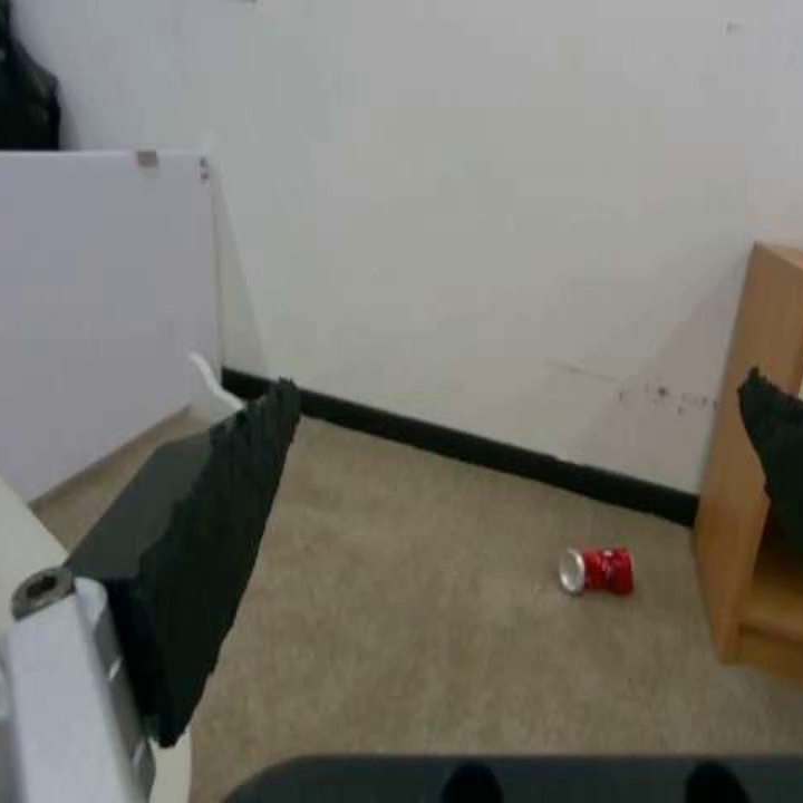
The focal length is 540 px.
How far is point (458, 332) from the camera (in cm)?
111.3
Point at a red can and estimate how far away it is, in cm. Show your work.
Pixel: (599, 572)
Edges: (559, 571), (632, 571)
Span in pixels = 632 − 559 = 73 px
Real span ≈ 12.1 cm
Distance = focal length × real span ÷ span in pixels = 540 × 12.1 ÷ 73 = 89.5 cm
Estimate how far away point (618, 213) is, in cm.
98.6
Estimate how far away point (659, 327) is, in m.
1.018
